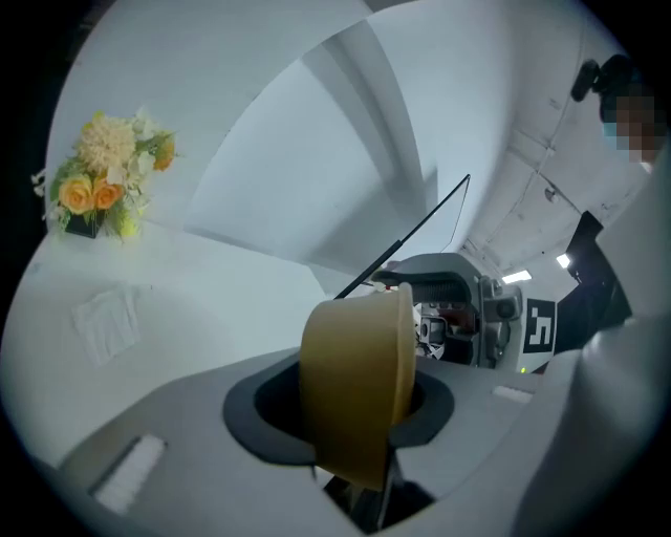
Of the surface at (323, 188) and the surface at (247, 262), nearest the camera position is the surface at (247, 262).
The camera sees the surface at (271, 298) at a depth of 43.6 centimetres.
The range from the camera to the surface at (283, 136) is 42.5 centimetres.
